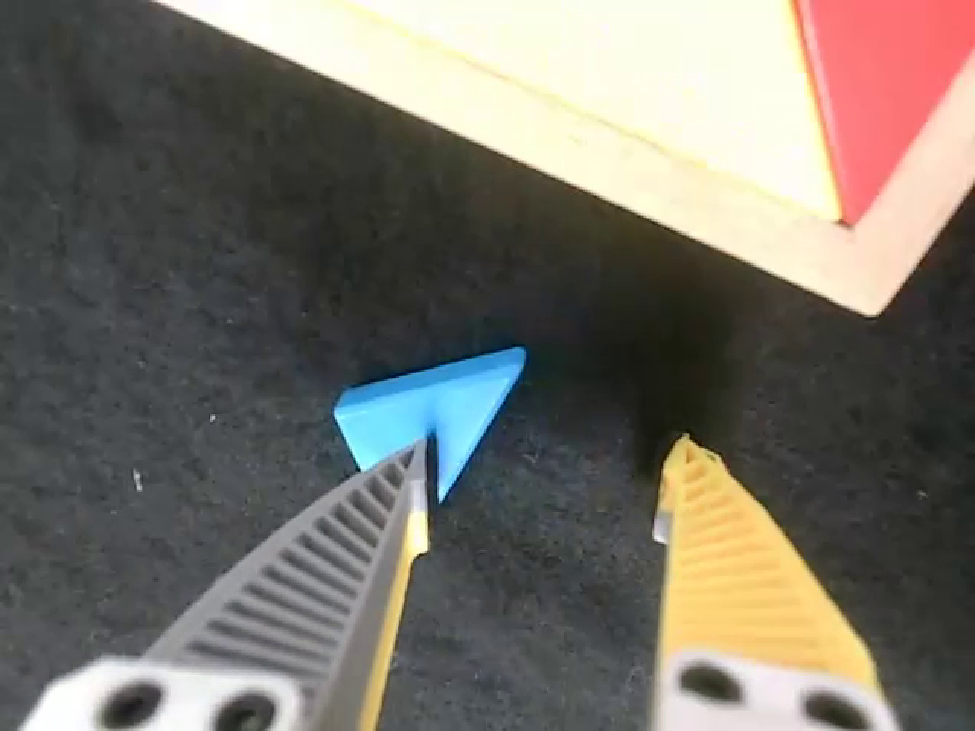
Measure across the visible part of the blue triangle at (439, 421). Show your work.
True span: about 2.4 cm
Edges: (426, 368), (455, 485)
Span in pixels = sqrt((455 - 426)^2 + (485 - 368)^2) = 121 px
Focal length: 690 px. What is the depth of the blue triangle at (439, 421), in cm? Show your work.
Depth = focal length * true span / span in pixels = 690 * 2.4 / 121 = 13.7 cm
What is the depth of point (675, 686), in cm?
7.1
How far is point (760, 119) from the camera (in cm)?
10.1
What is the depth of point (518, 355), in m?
0.12
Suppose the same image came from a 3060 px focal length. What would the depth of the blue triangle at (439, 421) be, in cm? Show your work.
Depth = focal length * true span / span in pixels = 3060 * 2.4 / 121 = 60.7 cm
